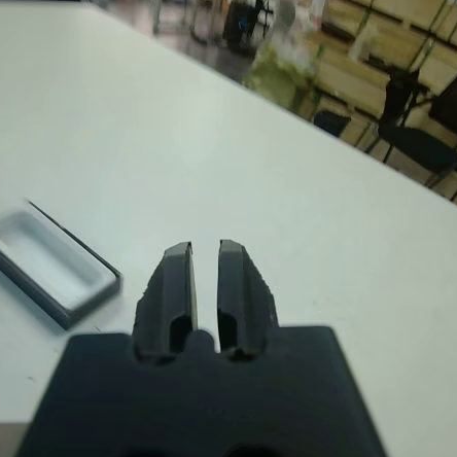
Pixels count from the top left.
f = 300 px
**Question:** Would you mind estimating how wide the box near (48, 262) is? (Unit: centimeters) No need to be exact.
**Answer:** 5

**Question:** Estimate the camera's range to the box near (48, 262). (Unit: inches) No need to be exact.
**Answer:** 9

